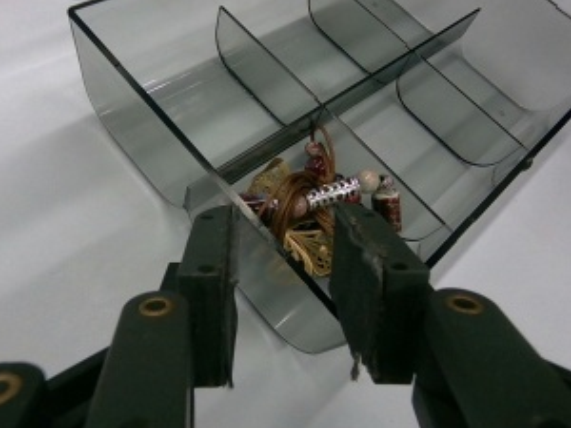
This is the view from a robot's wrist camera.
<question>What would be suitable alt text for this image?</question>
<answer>Robot gripper reaching towards beaded jewellery in a transparent divided tray.</answer>
<question>Less than 12 cm between the lens and the curved grey dividers located at [267, 75]? True or false?</question>
<answer>false</answer>
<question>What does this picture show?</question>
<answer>A dark robotic gripper is poised over a clear divided organizer on a white surface, with a bundle of beaded, corded jewellery in one compartment.</answer>
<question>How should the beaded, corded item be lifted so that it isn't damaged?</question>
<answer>Gently, without snagging the cords</answer>
